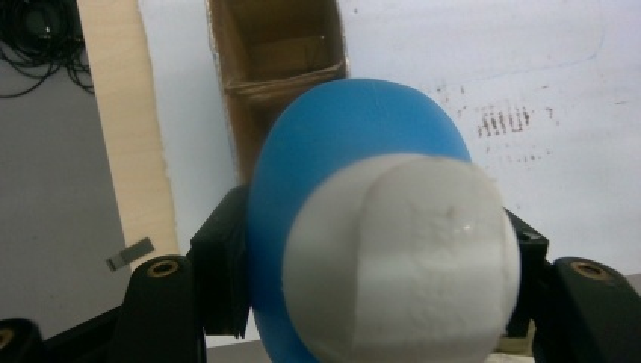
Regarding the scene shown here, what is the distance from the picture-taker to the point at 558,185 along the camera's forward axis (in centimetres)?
44.5

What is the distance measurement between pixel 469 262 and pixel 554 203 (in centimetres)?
49.0

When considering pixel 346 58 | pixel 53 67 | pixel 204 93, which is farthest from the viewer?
pixel 53 67

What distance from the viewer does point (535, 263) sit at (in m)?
0.07

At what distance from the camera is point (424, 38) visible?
0.43 meters

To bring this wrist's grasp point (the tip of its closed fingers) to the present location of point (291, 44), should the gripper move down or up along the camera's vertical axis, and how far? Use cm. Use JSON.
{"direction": "up", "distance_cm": 18.5}

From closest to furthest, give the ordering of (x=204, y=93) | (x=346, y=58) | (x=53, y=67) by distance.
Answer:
(x=346, y=58) → (x=204, y=93) → (x=53, y=67)

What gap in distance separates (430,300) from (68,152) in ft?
4.51

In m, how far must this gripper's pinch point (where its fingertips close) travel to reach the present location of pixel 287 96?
0.25

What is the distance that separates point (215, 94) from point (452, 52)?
0.32m

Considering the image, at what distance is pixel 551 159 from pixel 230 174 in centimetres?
43.4

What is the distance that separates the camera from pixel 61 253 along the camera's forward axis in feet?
3.67

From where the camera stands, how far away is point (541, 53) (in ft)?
1.43

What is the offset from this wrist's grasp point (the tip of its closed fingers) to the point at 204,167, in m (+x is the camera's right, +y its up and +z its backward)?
(-0.165, 0.027, -0.326)

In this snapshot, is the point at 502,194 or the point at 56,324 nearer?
the point at 502,194

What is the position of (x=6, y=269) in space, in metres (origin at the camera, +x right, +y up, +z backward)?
(-1.079, -0.303, -1.122)

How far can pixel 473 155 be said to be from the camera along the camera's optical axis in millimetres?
440

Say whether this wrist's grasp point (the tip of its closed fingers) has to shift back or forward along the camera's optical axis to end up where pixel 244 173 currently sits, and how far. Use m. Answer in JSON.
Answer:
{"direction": "forward", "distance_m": 0.164}

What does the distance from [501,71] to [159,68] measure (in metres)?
0.46

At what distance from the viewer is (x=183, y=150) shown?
43.9cm

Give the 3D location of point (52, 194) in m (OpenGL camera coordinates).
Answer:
(-0.917, -0.043, -1.110)

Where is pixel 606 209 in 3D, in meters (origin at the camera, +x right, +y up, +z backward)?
(0.393, -0.038, -0.448)

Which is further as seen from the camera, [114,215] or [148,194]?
[114,215]

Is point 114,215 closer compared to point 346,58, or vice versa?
point 346,58

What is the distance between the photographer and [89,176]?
1110 mm

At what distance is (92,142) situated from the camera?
1.11 meters
